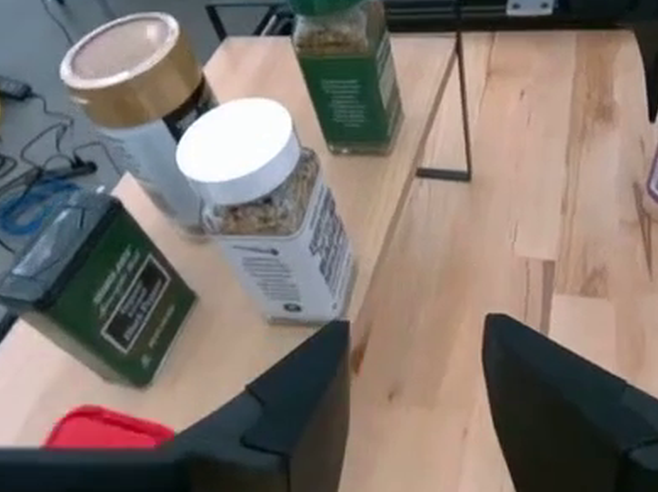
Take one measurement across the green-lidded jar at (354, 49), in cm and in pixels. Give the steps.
Actual size: about 4.9 cm
Edges: (298, 61), (388, 43)
Size in pixels = sqrt((388 - 298)^2 + (61 - 43)^2) = 92 px
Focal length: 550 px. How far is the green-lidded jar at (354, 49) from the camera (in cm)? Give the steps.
Distance from the camera = focal length * actual size / size in pixels = 550 * 4.9 / 92 = 29.3 cm
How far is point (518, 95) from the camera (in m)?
0.56
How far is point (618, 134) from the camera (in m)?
0.51
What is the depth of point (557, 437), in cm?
7.3
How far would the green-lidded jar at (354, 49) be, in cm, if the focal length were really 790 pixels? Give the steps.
Distance from the camera = focal length * actual size / size in pixels = 790 * 4.9 / 92 = 42.1 cm
